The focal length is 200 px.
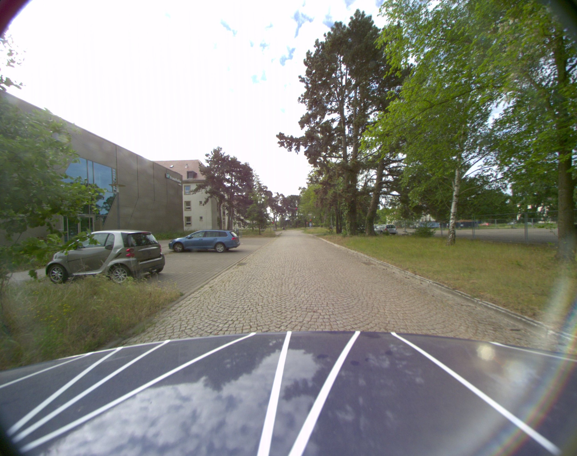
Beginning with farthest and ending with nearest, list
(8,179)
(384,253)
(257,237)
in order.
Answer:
(257,237) > (384,253) > (8,179)

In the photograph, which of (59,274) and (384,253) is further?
(384,253)

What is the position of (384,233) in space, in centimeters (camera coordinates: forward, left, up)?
(2235, -1050, -39)

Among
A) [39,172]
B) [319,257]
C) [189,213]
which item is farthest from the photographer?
[189,213]

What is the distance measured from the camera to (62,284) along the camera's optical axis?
575 centimetres

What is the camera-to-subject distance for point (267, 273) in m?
7.47

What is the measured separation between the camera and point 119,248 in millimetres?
5786

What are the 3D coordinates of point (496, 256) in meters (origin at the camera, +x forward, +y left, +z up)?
(7.32, -7.49, -0.95)

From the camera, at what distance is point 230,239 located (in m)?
13.1

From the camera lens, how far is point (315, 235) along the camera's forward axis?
3453 cm

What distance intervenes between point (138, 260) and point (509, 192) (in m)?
15.4

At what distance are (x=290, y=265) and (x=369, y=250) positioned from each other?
16.0 feet

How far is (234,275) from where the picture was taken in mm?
7698

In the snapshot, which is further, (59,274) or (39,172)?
(59,274)

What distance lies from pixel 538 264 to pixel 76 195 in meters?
11.8

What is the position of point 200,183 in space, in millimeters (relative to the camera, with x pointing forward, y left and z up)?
(44700, 19720, 10317)

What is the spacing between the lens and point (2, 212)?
10.1 feet

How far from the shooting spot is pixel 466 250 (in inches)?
350

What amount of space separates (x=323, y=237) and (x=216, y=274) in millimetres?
18357

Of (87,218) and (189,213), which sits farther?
(189,213)

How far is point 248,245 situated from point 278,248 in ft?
17.5

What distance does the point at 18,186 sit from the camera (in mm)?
2835

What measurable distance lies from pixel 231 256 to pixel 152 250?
19.4ft
